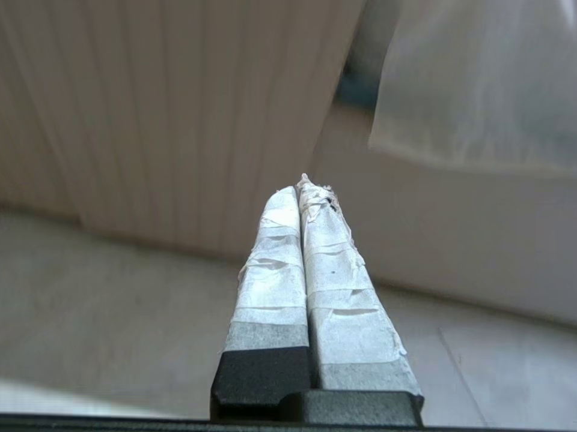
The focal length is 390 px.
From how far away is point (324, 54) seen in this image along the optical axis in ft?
1.520

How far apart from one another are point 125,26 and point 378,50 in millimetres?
331

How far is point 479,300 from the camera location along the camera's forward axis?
3.017 feet

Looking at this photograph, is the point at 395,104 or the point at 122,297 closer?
the point at 395,104

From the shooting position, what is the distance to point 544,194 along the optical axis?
62.3 centimetres

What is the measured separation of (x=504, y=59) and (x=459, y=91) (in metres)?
0.062

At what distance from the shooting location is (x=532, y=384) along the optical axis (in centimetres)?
86.9

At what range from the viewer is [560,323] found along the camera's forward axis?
3.224 ft

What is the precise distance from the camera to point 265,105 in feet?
1.739

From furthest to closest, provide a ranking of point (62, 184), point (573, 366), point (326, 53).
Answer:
point (573, 366)
point (62, 184)
point (326, 53)

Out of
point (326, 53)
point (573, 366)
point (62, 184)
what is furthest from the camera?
point (573, 366)

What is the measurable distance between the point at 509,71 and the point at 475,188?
0.187m

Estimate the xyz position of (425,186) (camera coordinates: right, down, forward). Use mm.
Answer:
(221, -47, 641)

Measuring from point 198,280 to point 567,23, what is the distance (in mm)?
754

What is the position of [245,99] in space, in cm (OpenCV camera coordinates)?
(-6.0, -15.9, 52.7)

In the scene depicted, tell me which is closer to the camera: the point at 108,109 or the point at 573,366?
the point at 108,109

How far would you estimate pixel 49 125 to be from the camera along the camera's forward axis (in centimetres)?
60.9

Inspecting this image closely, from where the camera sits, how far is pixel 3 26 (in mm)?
477

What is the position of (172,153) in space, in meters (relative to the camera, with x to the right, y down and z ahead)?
(-0.191, -0.103, 0.626)

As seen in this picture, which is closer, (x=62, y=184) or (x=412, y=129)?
(x=412, y=129)

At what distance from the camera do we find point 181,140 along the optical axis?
60.0 centimetres

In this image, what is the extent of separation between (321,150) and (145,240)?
0.491m
